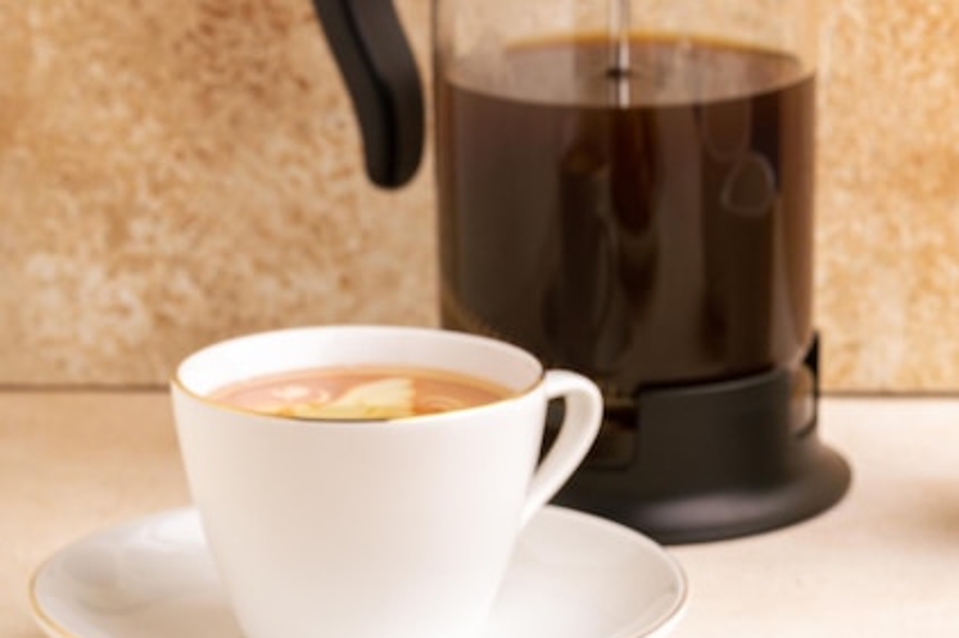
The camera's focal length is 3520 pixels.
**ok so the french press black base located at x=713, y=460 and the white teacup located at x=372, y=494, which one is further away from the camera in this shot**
french press black base

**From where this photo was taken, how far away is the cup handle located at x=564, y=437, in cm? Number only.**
86.9

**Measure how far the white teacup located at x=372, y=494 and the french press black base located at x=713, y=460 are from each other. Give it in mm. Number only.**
174

